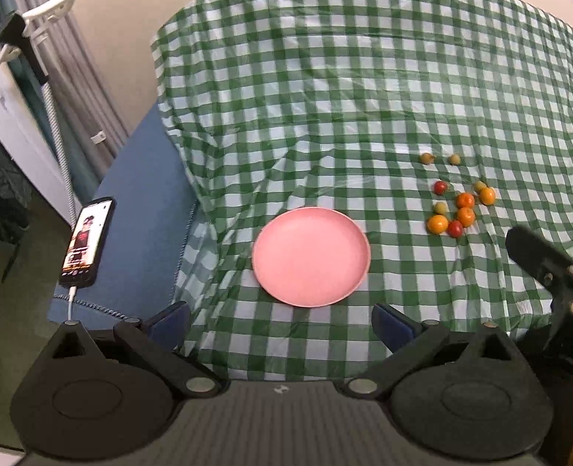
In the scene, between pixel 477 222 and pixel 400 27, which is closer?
pixel 477 222

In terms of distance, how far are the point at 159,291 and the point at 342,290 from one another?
11.35 inches

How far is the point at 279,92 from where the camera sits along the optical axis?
2.033 feet

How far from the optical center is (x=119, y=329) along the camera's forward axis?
0.080 metres

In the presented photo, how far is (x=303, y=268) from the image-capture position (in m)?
0.470

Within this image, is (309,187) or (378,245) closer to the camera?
(378,245)

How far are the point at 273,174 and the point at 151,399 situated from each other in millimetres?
575

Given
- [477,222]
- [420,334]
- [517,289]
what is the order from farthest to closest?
1. [477,222]
2. [517,289]
3. [420,334]

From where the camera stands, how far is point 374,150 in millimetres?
614

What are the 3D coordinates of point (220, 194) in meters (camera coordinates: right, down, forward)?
(-0.143, -0.084, 0.584)

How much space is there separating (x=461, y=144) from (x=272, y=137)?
48.0 cm

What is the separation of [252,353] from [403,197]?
0.416 metres

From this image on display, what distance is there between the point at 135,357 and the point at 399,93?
0.725m

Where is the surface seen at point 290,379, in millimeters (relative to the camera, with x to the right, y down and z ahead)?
(7, 219, 375)

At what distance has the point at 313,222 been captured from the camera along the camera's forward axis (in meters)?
0.515

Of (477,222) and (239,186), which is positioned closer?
(477,222)

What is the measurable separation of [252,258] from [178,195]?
0.592ft

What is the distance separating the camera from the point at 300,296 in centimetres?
43.8

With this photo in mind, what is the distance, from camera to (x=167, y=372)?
6.2cm

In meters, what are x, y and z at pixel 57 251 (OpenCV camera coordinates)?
(-1.038, 0.080, 0.932)

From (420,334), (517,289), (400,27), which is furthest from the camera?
(400,27)

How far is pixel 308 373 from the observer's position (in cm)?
37.5

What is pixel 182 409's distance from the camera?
0.048 metres
